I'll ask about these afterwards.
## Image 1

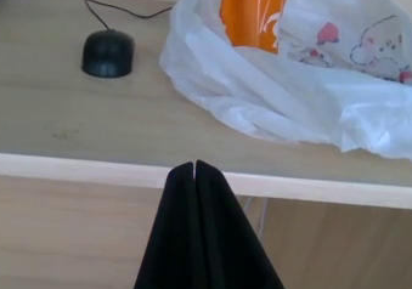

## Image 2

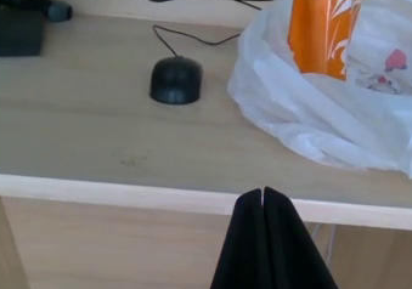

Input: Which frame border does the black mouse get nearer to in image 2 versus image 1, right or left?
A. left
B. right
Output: B
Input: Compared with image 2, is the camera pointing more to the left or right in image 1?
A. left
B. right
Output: B
